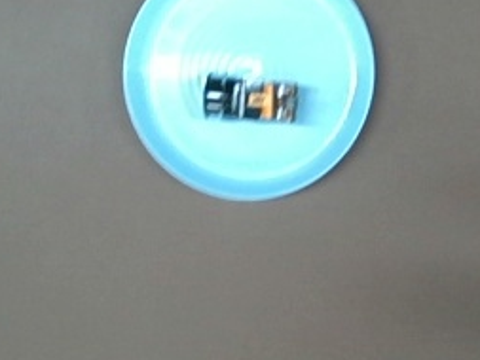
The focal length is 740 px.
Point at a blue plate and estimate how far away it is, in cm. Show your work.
Location: (251, 12)
Opposite edges: (124, 72), (374, 72)
Size in the image = 374 − 124 = 250 px
Physical size ≈ 18.7 cm
Depth = focal length × physical size ÷ size in the image = 740 × 18.7 ÷ 250 = 55.4 cm
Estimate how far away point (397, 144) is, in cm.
55.9
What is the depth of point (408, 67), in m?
0.56
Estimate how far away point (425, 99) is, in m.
0.56
